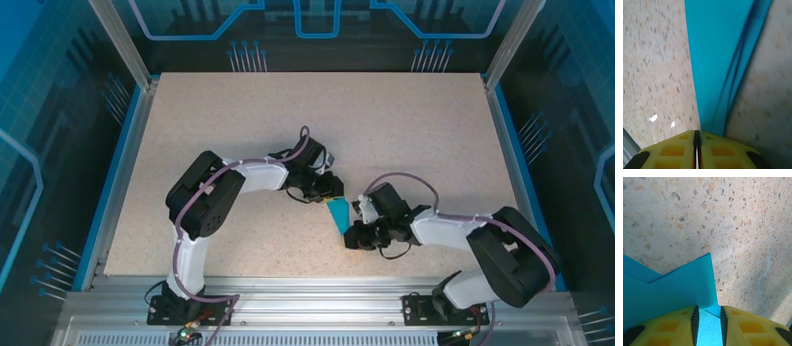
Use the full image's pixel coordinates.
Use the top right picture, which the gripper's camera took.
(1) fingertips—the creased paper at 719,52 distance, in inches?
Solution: 2.3 in
